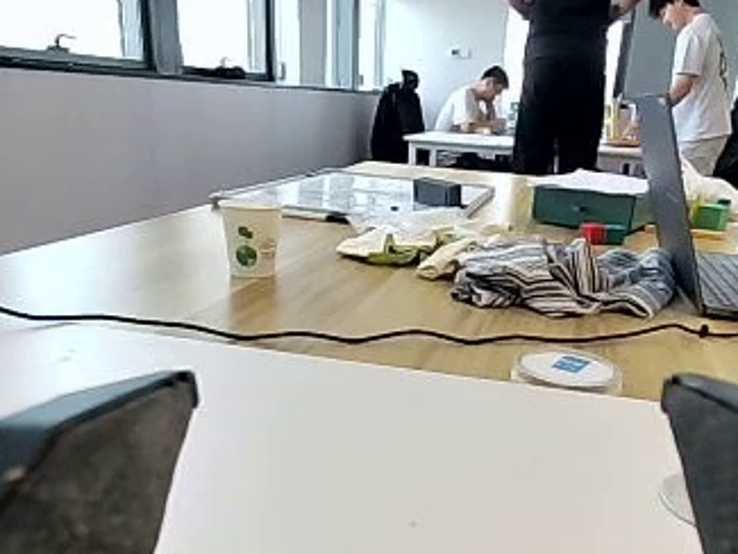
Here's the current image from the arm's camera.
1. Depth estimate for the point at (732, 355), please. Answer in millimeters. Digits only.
614
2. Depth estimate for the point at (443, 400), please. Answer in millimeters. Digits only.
449
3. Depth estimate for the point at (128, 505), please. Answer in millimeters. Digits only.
78
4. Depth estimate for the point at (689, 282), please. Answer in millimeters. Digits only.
774
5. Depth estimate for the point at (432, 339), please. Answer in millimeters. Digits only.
613
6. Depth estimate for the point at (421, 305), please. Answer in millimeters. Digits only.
709
